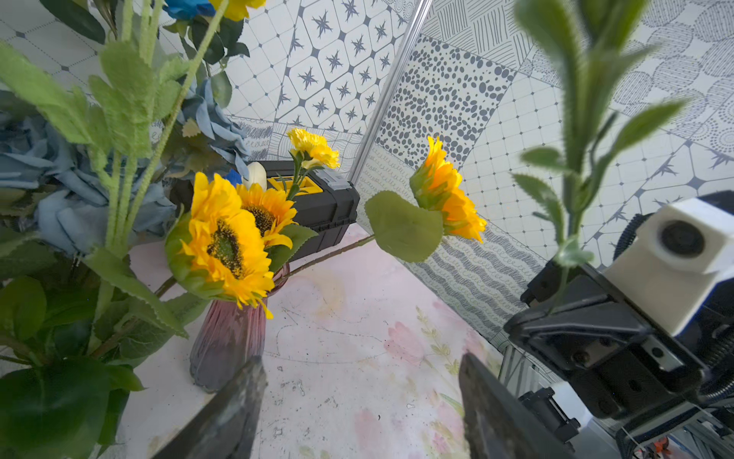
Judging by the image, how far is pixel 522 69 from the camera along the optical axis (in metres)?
0.642

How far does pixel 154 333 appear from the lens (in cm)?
19.9

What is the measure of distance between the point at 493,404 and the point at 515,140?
2.463 feet

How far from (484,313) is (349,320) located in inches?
18.44

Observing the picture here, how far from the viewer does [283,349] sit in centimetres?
48.2

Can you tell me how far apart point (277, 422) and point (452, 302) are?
64.4 centimetres

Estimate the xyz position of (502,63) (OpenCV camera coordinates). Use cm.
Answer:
(36.6, -38.8, 66.7)

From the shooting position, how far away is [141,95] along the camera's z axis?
140 mm

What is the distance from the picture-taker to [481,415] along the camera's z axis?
0.080 meters

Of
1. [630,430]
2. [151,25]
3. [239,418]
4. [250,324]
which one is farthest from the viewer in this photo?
[630,430]

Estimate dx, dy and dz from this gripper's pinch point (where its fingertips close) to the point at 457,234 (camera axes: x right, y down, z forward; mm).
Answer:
(77, -42, 113)

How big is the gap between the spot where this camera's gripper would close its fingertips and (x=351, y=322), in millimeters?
528

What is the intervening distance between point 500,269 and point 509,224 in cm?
12.7

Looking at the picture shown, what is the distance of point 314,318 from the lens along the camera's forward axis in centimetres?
56.2

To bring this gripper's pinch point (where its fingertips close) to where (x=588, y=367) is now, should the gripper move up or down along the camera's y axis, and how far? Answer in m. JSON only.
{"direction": "down", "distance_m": 0.046}

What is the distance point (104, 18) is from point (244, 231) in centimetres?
21.3

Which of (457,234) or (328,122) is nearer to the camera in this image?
(457,234)

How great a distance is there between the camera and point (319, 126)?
29.73 inches

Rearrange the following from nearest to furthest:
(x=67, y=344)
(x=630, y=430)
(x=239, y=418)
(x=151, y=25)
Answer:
(x=239, y=418)
(x=151, y=25)
(x=67, y=344)
(x=630, y=430)

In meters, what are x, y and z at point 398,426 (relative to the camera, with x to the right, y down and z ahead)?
(0.065, 0.340, 0.459)

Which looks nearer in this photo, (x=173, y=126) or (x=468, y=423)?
(x=468, y=423)

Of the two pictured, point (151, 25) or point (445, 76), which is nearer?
point (151, 25)

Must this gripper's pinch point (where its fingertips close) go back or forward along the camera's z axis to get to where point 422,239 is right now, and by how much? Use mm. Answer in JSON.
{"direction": "forward", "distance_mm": 105}

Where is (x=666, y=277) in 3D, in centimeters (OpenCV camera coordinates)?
(19.8, 3.3, 16.6)

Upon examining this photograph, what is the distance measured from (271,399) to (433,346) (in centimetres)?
39.8

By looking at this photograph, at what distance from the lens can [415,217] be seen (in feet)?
0.620

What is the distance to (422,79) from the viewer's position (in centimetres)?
80.6
